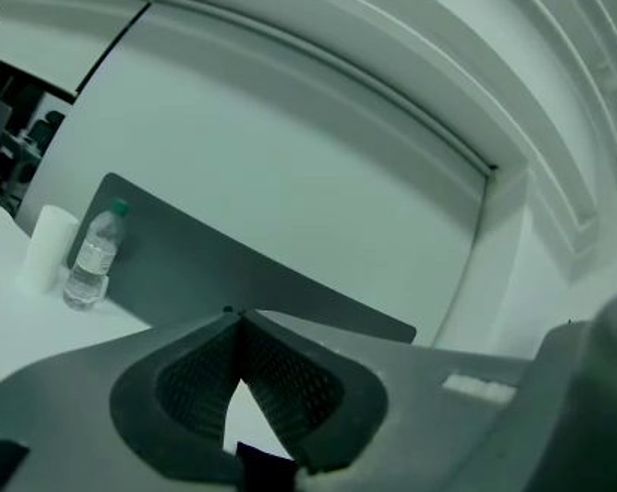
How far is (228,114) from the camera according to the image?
622 mm

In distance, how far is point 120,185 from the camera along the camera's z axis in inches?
12.93

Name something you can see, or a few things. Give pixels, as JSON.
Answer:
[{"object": "water bottle", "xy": [92, 257]}]

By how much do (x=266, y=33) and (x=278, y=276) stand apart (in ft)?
2.84

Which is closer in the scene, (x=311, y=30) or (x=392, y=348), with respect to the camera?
(x=392, y=348)

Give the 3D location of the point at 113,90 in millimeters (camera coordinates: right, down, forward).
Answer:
(-668, -538, 478)

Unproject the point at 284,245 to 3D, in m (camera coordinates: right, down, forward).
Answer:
(-0.074, -0.001, 0.719)

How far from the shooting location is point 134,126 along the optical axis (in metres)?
0.53

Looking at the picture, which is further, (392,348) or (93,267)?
(93,267)

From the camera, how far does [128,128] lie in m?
0.52

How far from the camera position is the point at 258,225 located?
688 mm

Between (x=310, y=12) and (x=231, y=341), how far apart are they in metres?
0.93

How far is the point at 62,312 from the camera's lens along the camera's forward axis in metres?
0.24

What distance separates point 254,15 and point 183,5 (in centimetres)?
31.5

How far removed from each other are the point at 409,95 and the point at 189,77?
0.85m

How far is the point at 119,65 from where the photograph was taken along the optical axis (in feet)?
1.53

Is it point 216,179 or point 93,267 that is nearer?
point 93,267

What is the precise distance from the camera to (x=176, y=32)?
1.698 feet
